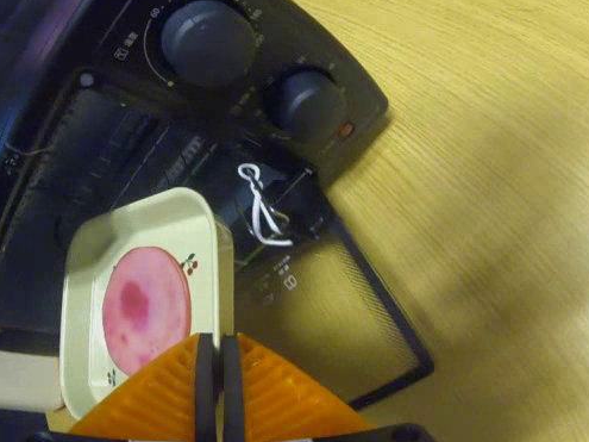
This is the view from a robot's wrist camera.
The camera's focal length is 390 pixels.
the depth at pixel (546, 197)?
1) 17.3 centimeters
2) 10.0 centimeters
1
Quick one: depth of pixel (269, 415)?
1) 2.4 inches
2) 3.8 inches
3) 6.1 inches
2
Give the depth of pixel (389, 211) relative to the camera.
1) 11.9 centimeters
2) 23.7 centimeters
2
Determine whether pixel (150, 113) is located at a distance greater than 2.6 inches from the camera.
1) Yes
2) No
1
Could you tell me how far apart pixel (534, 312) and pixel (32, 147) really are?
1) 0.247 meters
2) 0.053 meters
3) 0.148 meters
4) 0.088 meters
1
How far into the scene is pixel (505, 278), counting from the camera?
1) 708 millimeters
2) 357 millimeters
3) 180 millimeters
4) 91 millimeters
3
